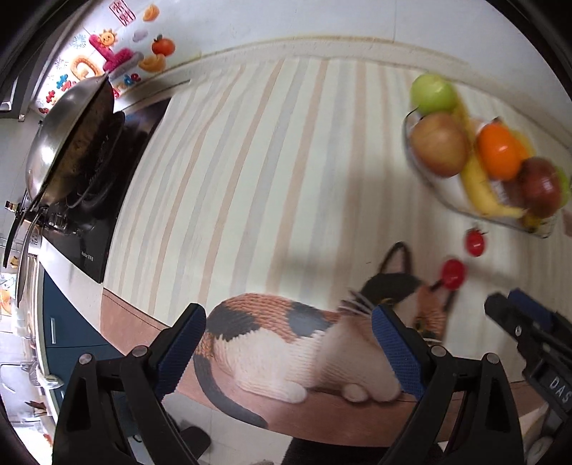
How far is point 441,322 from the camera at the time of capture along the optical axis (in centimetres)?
17.2

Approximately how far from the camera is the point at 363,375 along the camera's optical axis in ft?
0.582

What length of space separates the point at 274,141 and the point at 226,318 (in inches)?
8.64

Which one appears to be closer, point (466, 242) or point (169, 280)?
point (466, 242)

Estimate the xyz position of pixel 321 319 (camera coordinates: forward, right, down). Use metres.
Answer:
(0.200, 0.033, 0.074)

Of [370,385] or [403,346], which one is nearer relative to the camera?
[403,346]

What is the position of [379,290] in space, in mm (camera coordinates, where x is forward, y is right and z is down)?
(195, 88, 46)

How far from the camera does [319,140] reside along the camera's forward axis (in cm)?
24.7

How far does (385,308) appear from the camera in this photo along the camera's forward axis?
0.332 feet

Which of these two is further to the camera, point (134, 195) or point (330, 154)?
point (134, 195)

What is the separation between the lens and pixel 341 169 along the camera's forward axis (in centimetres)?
23.2

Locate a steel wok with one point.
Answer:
[72, 142]

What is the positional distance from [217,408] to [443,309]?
275 millimetres

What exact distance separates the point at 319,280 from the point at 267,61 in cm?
40.3

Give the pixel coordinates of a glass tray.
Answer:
[451, 189]

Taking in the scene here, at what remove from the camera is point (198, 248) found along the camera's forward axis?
24.9 cm

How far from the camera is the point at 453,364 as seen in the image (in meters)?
0.054

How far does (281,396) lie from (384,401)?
10.8 cm

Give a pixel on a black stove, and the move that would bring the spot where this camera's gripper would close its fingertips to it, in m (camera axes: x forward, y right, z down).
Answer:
(100,229), offset (0.179, -0.362, -0.061)

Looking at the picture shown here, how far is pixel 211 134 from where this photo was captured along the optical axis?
28.9 cm
